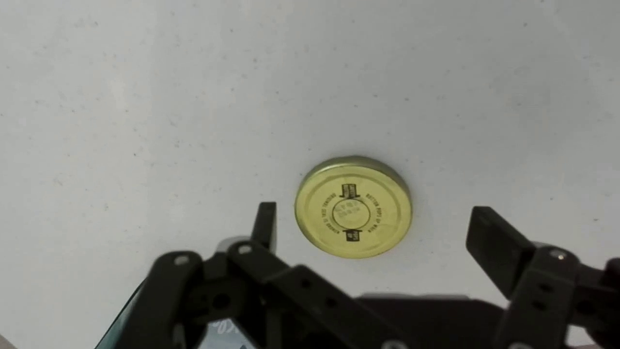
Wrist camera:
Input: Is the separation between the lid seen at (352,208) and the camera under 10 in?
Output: Yes.
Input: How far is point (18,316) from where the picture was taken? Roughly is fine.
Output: Around 32 cm.
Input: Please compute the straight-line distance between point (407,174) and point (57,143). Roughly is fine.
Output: I get 21 cm.
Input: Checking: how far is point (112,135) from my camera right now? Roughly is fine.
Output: Looks like 21 cm.
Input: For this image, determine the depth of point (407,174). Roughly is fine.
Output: 19 cm or so.
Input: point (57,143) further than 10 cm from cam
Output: Yes.
